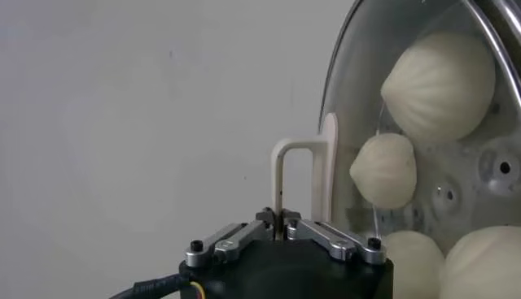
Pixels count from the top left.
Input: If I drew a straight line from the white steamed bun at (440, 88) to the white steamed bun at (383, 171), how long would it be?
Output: ~3.7 inches
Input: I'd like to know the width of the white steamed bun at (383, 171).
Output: Approximately 2.4 inches.
